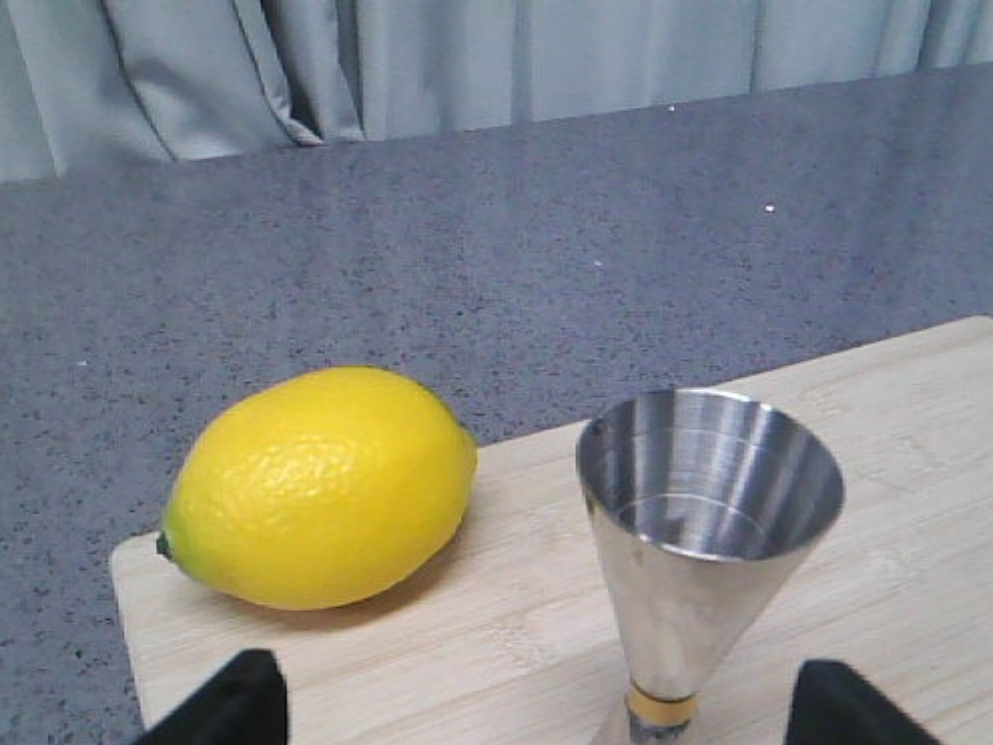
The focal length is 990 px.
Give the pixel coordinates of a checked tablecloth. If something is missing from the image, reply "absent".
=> absent
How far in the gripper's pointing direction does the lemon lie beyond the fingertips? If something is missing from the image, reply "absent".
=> About 141 millimeters.
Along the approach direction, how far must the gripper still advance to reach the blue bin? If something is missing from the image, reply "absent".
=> absent
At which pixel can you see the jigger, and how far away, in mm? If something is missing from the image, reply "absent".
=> [691, 623], 174 millimeters
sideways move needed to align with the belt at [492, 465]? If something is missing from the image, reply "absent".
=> absent
